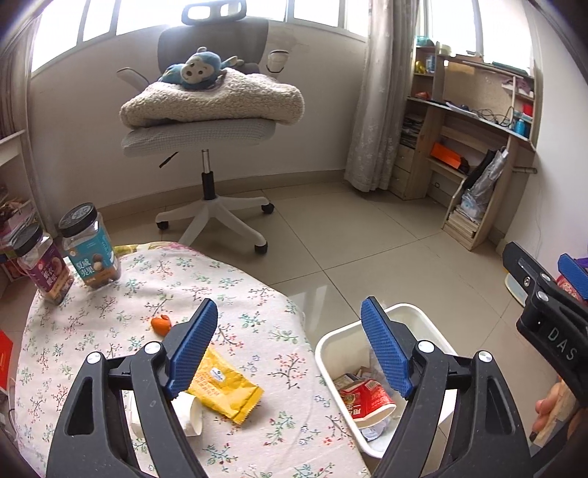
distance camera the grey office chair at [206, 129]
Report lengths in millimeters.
519 mm.
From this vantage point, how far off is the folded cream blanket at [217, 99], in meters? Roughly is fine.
0.48 m.
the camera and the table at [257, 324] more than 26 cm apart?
Yes.
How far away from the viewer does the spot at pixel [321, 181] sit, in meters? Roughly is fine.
1.51 m.
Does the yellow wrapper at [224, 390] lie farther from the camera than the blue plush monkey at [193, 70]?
No.
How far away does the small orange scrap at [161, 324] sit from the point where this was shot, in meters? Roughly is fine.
0.30 m.
